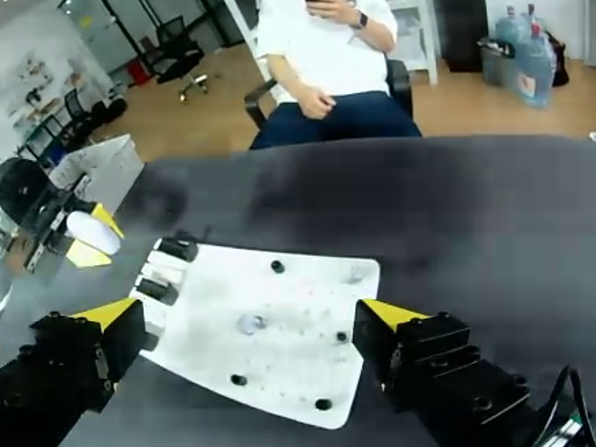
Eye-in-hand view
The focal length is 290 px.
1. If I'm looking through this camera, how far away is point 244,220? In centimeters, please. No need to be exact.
36
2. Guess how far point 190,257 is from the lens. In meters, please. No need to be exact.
0.33
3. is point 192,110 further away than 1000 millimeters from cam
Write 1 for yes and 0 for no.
1
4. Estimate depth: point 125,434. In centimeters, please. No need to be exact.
22
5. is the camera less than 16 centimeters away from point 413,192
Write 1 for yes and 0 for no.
0
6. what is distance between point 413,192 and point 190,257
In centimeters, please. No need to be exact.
27
